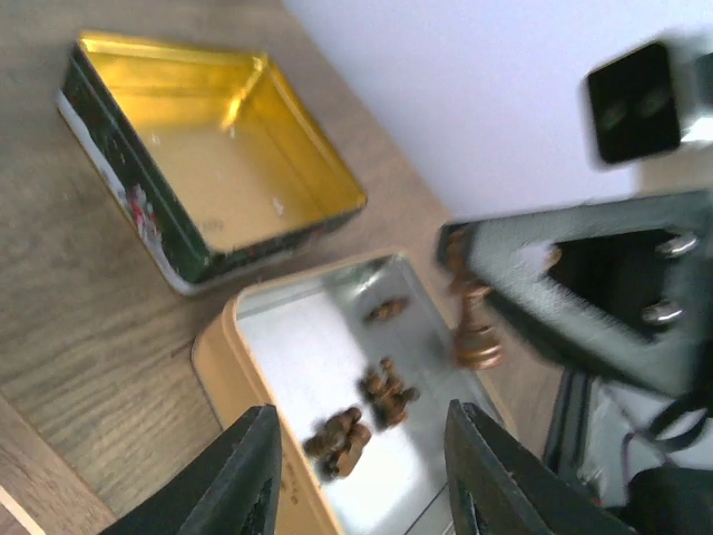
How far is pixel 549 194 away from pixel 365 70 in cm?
30.9

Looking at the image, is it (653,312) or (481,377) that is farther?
(481,377)

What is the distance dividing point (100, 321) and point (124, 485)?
0.088 metres

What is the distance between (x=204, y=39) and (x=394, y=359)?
367 millimetres

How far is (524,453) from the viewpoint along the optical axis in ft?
0.220

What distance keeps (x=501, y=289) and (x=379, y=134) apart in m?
0.484

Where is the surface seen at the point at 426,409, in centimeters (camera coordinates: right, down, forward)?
(5.5, 11.7, 36.8)

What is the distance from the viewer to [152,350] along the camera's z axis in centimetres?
25.3

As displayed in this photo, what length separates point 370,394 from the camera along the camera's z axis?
0.340 meters

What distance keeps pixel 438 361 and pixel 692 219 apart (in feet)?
0.869

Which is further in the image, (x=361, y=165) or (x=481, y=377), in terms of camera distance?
(x=361, y=165)

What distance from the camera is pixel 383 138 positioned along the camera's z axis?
574 millimetres

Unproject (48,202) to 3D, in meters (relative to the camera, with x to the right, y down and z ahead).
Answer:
(-0.187, -0.041, 0.258)

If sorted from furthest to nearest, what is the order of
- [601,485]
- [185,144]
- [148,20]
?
[601,485] > [148,20] > [185,144]

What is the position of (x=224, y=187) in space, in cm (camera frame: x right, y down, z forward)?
(-11.0, -6.7, 35.0)

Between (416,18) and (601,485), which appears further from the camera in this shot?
(416,18)

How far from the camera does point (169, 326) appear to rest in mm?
267

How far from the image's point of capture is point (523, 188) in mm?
585

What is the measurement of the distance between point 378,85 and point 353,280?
0.364 metres

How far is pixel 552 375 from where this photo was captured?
0.549 meters

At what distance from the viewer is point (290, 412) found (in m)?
0.287

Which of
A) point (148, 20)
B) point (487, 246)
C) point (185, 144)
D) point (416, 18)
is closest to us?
point (487, 246)

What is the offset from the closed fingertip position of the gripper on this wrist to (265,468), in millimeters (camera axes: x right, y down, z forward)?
(-19, 4, -11)

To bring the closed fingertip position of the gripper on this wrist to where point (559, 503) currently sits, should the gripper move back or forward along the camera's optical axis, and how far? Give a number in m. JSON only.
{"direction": "back", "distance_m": 0.041}

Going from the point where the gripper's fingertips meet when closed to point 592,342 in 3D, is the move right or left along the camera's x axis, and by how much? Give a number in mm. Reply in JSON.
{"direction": "right", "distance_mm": 68}

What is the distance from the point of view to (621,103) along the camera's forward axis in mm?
171

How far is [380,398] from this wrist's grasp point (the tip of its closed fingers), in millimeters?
242
